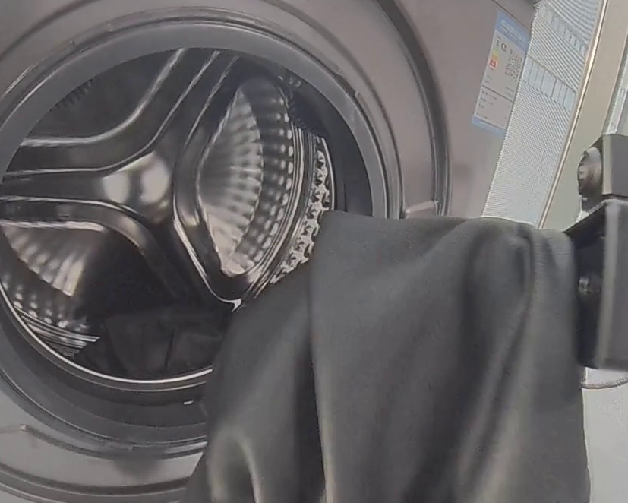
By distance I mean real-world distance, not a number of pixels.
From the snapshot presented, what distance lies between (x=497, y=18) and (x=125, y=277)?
534 millimetres

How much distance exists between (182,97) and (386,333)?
468 mm

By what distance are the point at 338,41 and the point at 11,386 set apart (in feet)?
1.05

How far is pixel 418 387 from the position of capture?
5.17 inches

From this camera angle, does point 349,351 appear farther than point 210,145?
No

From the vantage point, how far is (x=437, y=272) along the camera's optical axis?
0.14 meters

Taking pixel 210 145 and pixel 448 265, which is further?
pixel 210 145

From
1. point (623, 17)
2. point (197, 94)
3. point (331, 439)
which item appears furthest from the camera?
point (623, 17)

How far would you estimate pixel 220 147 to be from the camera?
551 mm

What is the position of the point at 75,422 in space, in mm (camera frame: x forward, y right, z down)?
(251, -180, 119)

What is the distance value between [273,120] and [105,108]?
0.24 metres

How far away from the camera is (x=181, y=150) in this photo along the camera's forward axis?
508 mm

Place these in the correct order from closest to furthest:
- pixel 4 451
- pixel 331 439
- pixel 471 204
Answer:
pixel 331 439
pixel 4 451
pixel 471 204

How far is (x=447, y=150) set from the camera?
1.149 ft

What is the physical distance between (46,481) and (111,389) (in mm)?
97

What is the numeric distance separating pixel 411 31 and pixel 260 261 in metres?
0.45

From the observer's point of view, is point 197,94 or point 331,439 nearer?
point 331,439

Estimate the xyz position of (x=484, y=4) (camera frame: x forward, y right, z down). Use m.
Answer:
(0.306, 0.143, -0.224)

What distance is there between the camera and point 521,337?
13.1 cm

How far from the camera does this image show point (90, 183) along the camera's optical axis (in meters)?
0.46

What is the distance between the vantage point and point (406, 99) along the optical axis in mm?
313

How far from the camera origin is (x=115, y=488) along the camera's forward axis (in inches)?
11.17

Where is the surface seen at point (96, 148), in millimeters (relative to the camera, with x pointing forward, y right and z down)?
(452, -264, -130)
